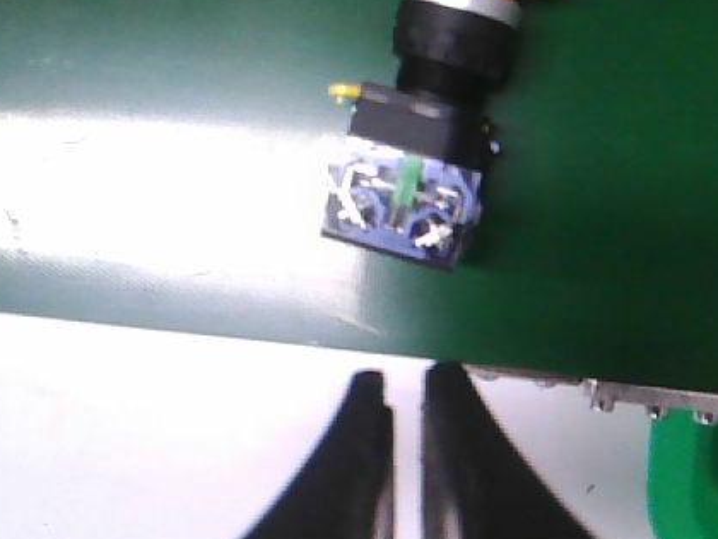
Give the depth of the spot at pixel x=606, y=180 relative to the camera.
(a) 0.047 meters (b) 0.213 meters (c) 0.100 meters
b
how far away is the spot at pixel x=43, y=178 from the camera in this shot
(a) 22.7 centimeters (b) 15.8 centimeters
a
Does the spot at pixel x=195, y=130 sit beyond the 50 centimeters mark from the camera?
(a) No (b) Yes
a
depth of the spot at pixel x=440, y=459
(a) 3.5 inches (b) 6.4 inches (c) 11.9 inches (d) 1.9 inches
a
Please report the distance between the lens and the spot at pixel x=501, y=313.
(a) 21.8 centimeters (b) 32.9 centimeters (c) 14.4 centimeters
a
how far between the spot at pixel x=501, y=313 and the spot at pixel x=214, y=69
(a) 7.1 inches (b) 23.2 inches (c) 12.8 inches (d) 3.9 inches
d
